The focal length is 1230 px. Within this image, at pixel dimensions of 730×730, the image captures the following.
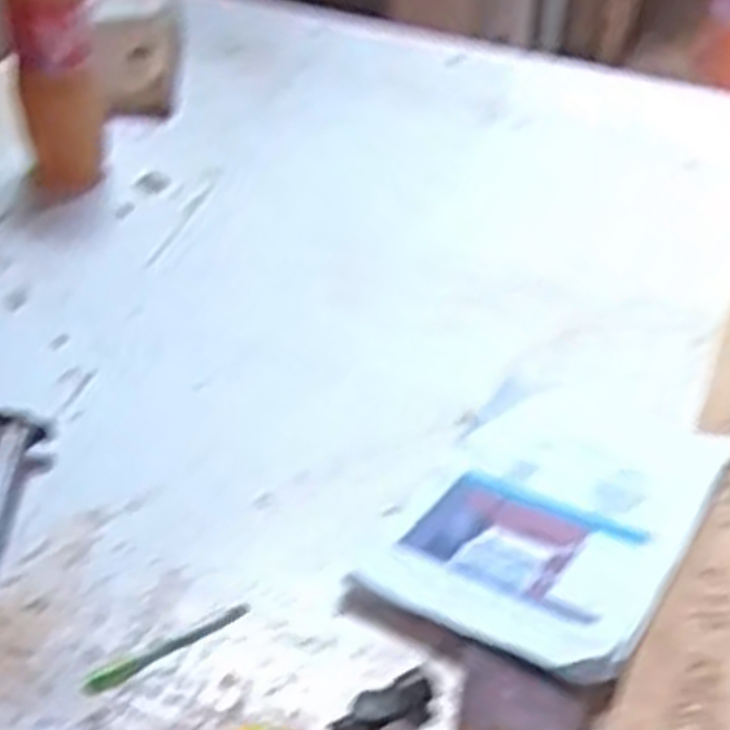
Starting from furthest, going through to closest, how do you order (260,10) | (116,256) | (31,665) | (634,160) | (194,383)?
(260,10) > (634,160) > (116,256) > (194,383) > (31,665)

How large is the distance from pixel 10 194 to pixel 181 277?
0.851 feet

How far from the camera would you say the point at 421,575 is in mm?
898

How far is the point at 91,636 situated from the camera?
2.841 ft

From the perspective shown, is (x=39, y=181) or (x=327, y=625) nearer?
(x=327, y=625)

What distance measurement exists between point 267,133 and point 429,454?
58.6cm

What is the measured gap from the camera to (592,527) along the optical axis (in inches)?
37.66

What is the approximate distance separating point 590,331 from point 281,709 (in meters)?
0.523

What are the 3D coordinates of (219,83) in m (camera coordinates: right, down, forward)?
(-0.175, -0.333, 1.548)

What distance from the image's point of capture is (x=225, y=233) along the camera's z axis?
4.274ft

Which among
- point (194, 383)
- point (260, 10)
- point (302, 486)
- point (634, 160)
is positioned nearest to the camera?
point (302, 486)

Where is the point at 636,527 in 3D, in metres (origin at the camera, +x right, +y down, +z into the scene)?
(0.215, 0.128, 0.960)

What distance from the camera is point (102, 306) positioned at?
46.23 inches

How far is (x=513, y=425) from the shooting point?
1.060 m

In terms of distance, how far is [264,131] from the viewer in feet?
4.824

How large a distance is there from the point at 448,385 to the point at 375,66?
630mm

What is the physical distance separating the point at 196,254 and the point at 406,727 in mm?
608

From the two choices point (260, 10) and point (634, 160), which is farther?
point (260, 10)

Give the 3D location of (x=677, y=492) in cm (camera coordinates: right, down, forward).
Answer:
(25.5, 10.4, 99.4)

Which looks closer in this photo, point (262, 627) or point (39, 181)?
point (262, 627)

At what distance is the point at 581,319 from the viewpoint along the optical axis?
1197 millimetres

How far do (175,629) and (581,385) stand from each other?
1.443 feet

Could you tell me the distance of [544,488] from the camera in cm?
101.3
